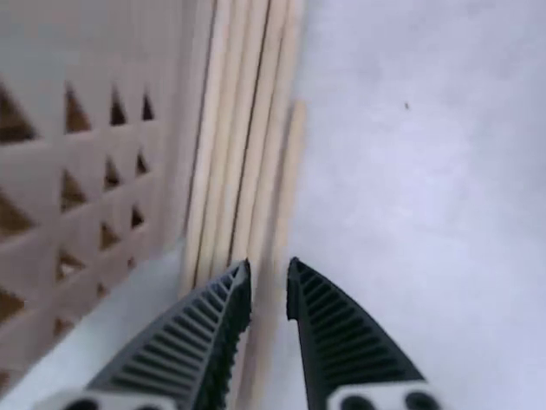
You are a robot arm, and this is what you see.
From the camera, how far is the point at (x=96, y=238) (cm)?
9.9
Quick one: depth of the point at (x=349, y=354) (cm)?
9.1
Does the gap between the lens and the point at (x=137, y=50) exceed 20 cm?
no
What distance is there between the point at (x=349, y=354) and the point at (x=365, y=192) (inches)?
2.6
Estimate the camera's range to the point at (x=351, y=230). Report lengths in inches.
5.7
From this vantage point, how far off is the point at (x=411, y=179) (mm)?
138
